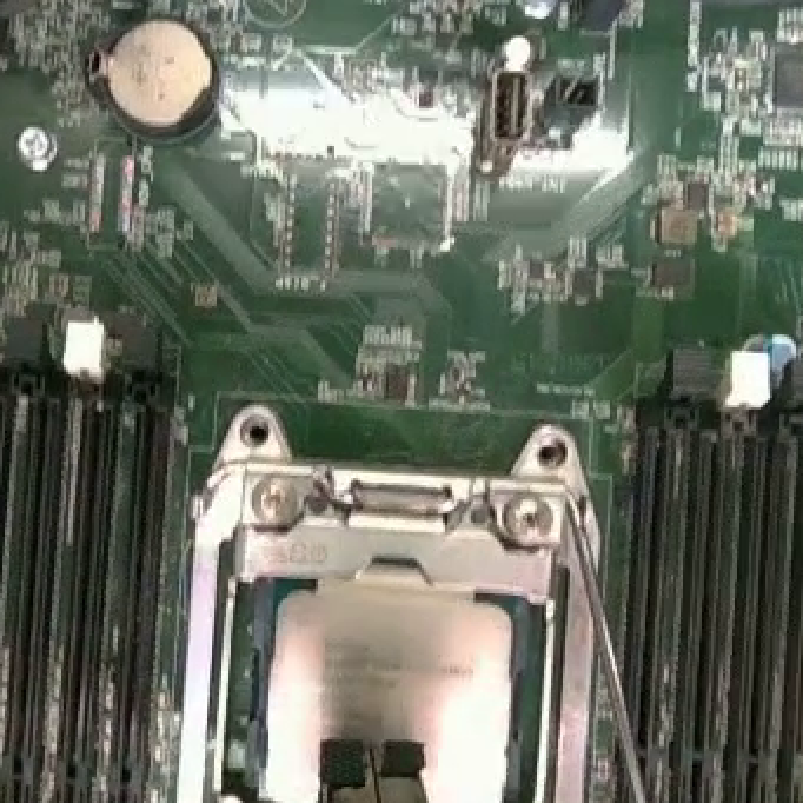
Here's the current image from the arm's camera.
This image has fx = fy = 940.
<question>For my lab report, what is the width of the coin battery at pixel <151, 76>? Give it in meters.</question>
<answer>Looks like 0.022m.</answer>
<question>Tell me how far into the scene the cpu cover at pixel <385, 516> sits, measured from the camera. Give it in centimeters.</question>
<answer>I'd estimate 17.1cm.</answer>
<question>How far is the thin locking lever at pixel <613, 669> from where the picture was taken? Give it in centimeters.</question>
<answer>Roughly 17.3cm from the viewpoint.</answer>
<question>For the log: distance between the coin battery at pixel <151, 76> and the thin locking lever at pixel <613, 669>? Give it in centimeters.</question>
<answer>Around 14.0cm.</answer>
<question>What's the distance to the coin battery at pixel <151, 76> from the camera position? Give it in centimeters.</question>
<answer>Roughly 17.4cm.</answer>
